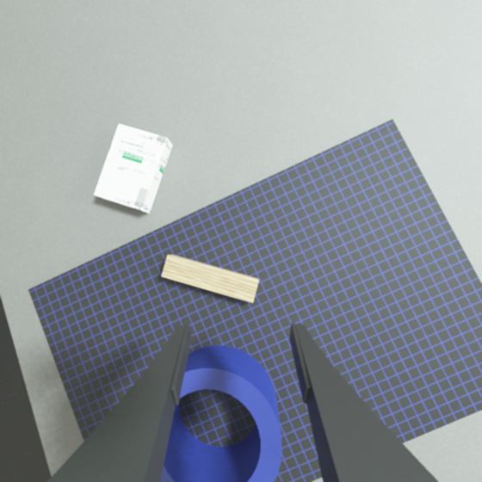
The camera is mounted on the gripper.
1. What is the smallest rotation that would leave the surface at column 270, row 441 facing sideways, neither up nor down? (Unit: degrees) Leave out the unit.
90
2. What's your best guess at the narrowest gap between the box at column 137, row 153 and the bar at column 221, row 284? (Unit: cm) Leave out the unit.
5
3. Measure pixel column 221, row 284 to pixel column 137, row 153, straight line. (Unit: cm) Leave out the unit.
15
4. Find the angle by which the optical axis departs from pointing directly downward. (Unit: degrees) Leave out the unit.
5
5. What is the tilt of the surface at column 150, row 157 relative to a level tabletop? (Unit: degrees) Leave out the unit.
0
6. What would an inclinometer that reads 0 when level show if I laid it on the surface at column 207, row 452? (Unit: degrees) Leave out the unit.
90
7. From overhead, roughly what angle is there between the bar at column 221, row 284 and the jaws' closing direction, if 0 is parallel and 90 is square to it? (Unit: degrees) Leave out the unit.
16
